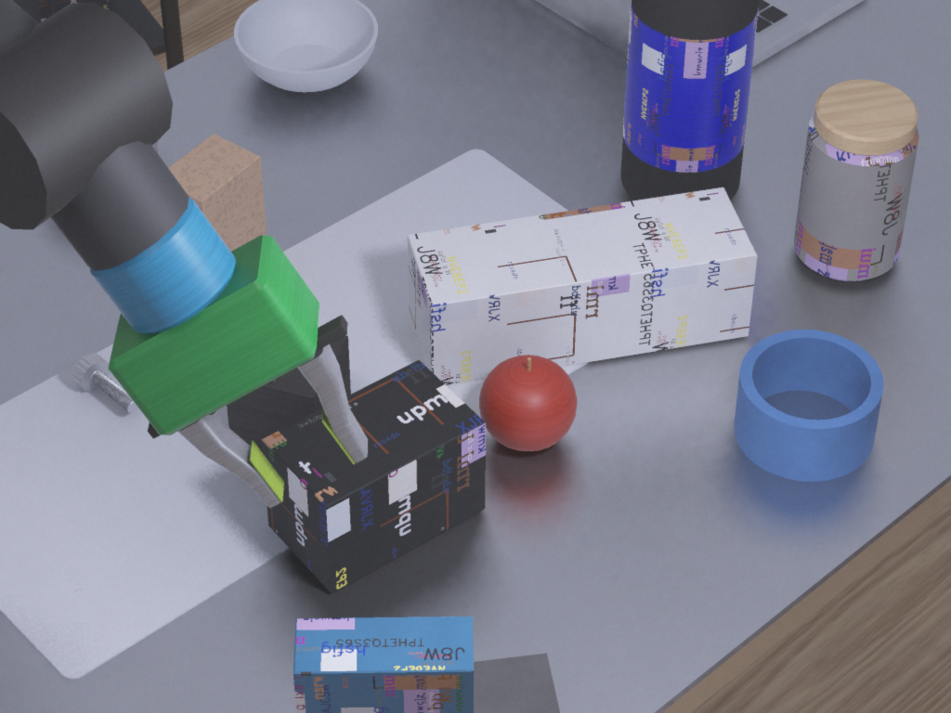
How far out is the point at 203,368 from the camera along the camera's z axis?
1.123 meters

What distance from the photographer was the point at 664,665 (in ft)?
4.585

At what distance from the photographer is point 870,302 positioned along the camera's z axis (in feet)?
5.355

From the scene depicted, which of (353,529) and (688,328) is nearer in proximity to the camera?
(353,529)

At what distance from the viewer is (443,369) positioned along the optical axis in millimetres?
1556

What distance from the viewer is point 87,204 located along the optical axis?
3.540 feet

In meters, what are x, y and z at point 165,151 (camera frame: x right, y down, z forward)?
(-0.231, -0.153, 1.751)

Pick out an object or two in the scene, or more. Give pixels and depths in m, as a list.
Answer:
- bowl [306, 42]: 1.843 m

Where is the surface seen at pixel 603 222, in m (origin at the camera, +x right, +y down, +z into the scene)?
(0.086, -0.090, 1.576)

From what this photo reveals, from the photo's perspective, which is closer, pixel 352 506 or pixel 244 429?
pixel 352 506

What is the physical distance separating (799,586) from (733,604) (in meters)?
0.044

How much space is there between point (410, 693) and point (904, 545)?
1327mm

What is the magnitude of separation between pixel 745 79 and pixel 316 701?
2.085 ft

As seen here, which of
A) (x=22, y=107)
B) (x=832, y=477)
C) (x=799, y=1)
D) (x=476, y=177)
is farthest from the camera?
(x=799, y=1)

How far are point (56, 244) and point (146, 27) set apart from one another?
1.037 meters

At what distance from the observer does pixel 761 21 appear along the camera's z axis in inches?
72.91

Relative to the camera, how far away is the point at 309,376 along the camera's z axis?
3.758 ft

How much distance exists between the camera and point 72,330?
1.608 meters
